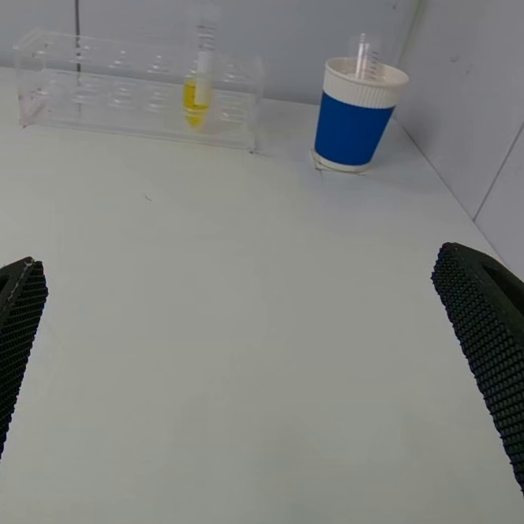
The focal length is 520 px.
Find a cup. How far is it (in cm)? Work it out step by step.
Position in the image: (358, 99)
Endpoints: (345, 171), (365, 78)
Span in the image = √((365 − 345)² + (171 − 78)²) = 95 px
True span ≈ 8.9 cm
Distance = focal length × true span / span in the image = 520 × 8.9 / 95 = 48.7 cm
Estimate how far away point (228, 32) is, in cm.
62.8
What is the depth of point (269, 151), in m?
0.532
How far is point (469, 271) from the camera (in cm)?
11.2
